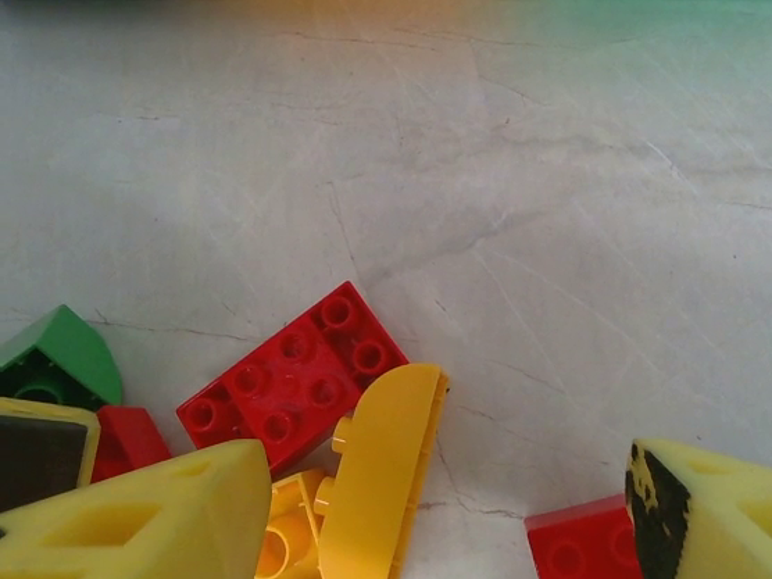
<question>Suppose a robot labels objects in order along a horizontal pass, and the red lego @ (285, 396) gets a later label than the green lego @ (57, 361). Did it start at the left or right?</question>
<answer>left</answer>
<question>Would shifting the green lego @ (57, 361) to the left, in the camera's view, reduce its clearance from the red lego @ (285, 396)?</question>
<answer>no</answer>
